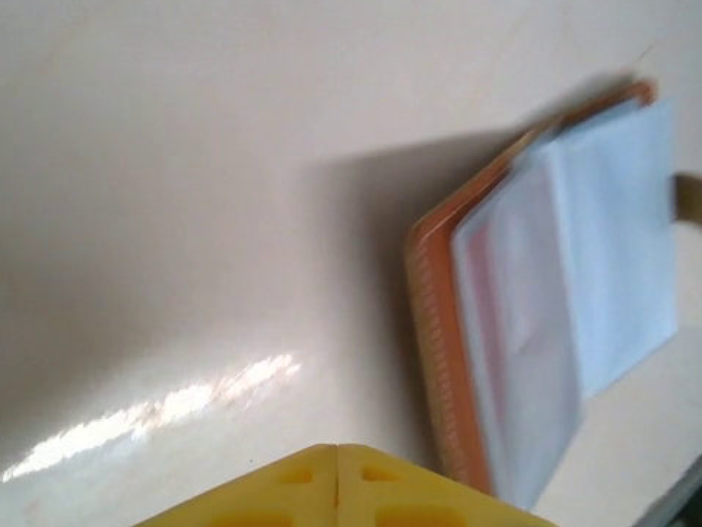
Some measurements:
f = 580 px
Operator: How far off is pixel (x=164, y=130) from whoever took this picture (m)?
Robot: 0.109 m
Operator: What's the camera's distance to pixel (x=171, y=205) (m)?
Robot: 0.112 m
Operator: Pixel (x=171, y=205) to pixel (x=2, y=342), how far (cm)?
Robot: 3.9 cm
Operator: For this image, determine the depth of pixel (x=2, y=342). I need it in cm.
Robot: 9.6 cm
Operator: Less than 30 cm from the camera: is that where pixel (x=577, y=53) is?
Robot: Yes
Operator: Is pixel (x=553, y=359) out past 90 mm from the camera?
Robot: Yes
